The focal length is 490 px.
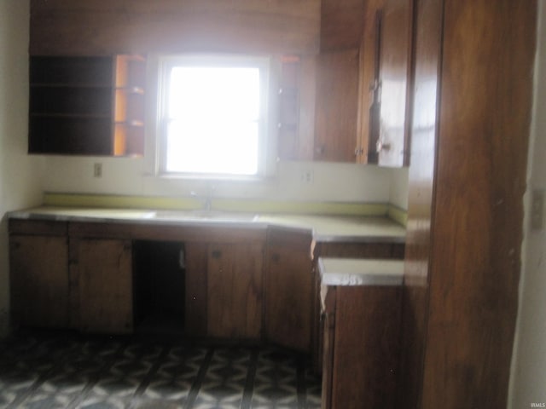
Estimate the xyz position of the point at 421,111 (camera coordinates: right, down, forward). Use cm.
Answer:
(47, -30, 156)

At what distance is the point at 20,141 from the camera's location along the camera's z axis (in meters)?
3.41

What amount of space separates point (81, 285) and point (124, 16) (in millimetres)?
1814

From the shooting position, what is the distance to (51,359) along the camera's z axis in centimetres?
295

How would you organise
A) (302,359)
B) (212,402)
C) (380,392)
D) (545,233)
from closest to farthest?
(545,233)
(380,392)
(212,402)
(302,359)

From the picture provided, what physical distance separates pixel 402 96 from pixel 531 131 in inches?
27.5

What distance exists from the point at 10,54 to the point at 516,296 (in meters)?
3.29

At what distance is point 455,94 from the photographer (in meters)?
1.39

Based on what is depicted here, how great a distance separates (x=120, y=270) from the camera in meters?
3.18

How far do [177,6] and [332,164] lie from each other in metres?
1.53

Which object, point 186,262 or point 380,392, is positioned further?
point 186,262

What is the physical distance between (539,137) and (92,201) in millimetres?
3156

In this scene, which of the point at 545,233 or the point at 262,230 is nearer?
the point at 545,233

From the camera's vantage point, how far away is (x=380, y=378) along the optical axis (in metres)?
1.76

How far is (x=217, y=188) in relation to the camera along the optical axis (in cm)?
365

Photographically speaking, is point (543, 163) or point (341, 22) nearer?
point (543, 163)

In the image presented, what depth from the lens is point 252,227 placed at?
3.07 meters

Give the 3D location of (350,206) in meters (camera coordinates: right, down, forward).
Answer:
(0.57, 0.02, 3.59)

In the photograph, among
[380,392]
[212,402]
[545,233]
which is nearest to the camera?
[545,233]

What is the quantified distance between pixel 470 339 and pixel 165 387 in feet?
5.72

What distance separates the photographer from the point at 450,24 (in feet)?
4.50

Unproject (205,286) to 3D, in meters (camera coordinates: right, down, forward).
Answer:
(-0.43, 0.52, 3.12)

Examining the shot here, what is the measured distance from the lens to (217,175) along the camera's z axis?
12.0 feet
